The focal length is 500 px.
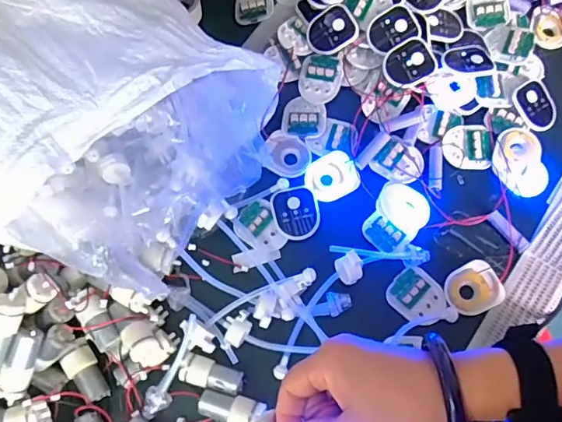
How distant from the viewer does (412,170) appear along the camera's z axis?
0.55 metres

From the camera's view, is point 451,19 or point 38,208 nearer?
point 38,208

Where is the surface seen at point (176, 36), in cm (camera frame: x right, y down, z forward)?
(-9.5, -15.8, 45.8)

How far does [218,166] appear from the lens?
533 mm

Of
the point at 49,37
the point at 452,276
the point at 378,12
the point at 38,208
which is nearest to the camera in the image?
the point at 49,37

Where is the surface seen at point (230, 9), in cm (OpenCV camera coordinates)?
(-6.4, -25.6, 64.1)

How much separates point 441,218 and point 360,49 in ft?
0.72

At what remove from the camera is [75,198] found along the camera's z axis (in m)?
0.49

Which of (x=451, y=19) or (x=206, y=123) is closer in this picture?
(x=206, y=123)

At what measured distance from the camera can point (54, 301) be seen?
473mm

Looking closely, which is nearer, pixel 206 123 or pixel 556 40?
pixel 206 123

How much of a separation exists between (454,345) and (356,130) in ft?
0.83

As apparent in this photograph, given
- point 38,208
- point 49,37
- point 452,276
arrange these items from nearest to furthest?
1. point 49,37
2. point 38,208
3. point 452,276

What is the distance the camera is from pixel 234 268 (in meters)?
0.54

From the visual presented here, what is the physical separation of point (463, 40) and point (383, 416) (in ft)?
1.54

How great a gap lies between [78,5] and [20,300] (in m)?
0.25

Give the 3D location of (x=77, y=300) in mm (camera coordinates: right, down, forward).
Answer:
(-192, 84, 481)

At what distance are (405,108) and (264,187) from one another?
0.19 meters

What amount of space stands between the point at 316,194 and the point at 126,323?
0.768ft

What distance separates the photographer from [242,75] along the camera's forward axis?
0.53 meters

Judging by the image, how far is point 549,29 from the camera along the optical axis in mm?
607

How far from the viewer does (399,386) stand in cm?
29.8

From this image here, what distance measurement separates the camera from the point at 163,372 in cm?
50.2
